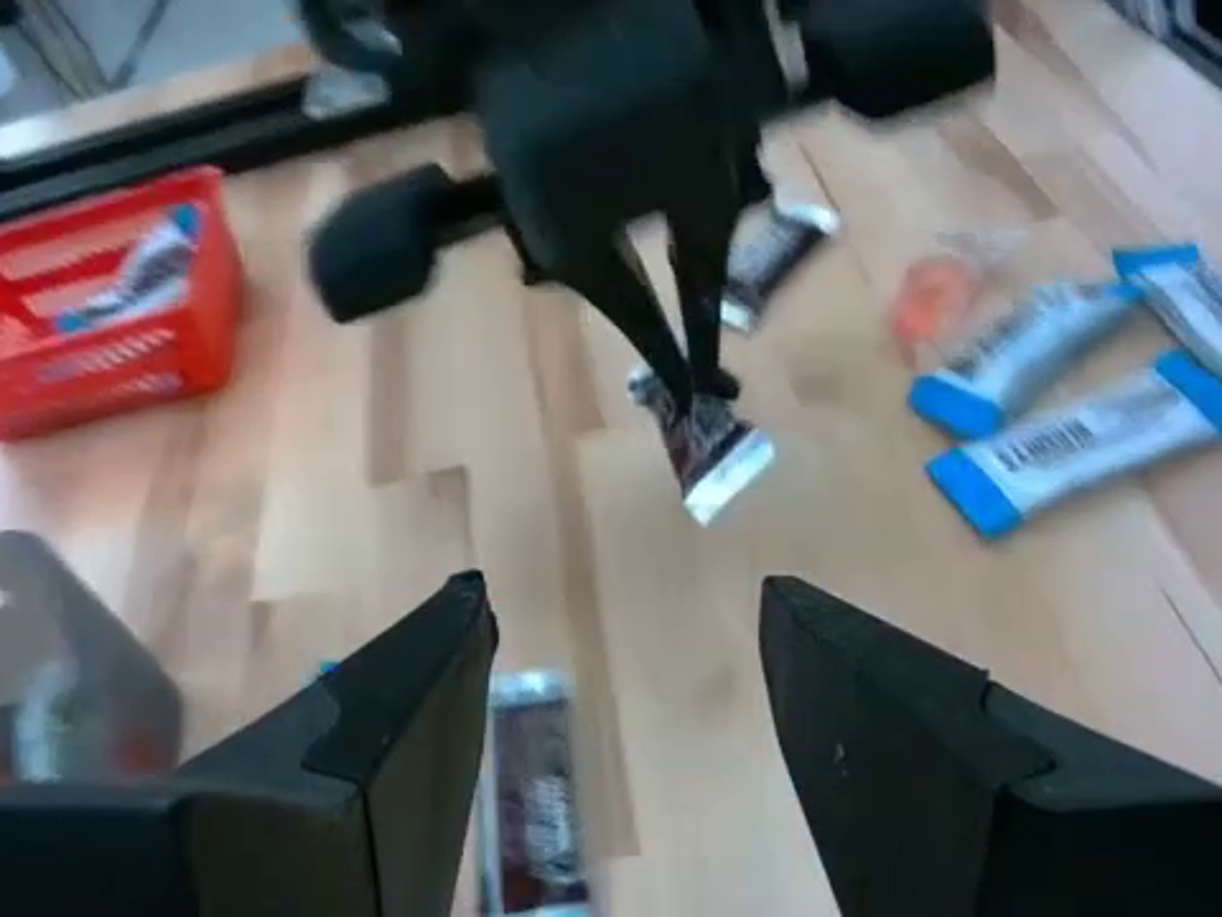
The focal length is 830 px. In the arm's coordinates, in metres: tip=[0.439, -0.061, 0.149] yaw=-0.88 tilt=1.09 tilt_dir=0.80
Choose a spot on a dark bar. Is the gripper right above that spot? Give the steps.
Dark bar: at (538, 790)
Where the gripper would land: (707, 907)
Offset right in the image: about -0.045 m
Offset up in the image: about 0.031 m
Image right, in the arm's axes = (cos(yaw), sin(yaw)) = (cos(-0.88), sin(-0.88)) = (0.637, -0.771)
Image up, in the arm's axes = (-sin(yaw), cos(yaw)) = (0.771, 0.637)
Move = offset right * image right + offset up * image up = -0.045 * (0.637, -0.771) + 0.031 * (0.771, 0.637) = (-0.005, 0.054) m
Target = tip + move = (0.439, -0.061) + (-0.005, 0.054) = (0.434, -0.007) m
Length of the move = sqrt((-0.005)^2 + 0.054^2) = 0.054 m
Lined up (within 0.02 m)? 0.054 >= 0.02, so no
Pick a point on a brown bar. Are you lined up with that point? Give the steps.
Brown bar: at (703, 452)
Where the gripper would land: (707, 907)
Offset right in the image: about 0.017 m
Offset up in the image: about 0.117 m
Image right, in the arm's axes = (cos(yaw), sin(yaw)) = (cos(-0.88), sin(-0.88)) = (0.637, -0.771)
Image up, in the arm's axes = (-sin(yaw), cos(yaw)) = (0.771, 0.637)
Move = offset right * image right + offset up * image up = 0.017 * (0.637, -0.771) + 0.117 * (0.771, 0.637) = (0.101, 0.061) m
Target = tip + move = (0.439, -0.061) + (0.101, 0.061) = (0.540, 0.000) m
Length of the move = sqrt(0.101^2 + 0.061^2) = 0.118 m
Lined up (within 0.02 m)? 0.118 >= 0.02, so no
